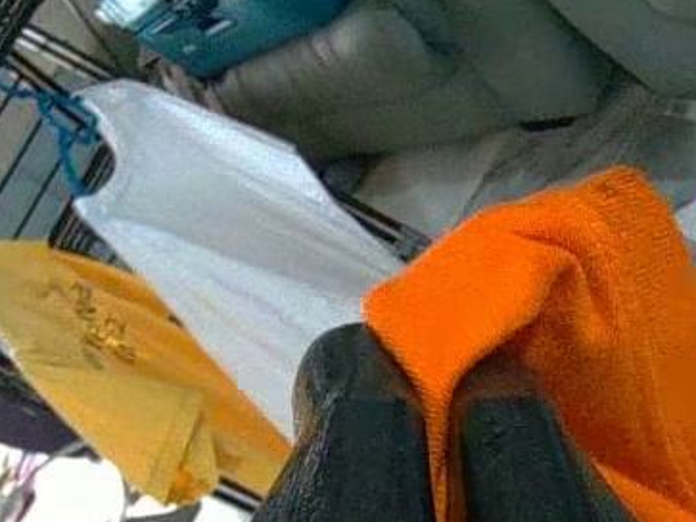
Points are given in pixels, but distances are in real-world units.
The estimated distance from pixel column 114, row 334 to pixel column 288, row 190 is 249mm.
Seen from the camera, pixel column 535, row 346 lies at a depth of 95mm.
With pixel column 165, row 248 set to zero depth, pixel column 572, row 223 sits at -677mm.
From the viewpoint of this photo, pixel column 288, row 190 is 859mm away.
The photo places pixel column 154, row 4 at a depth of 1494mm.
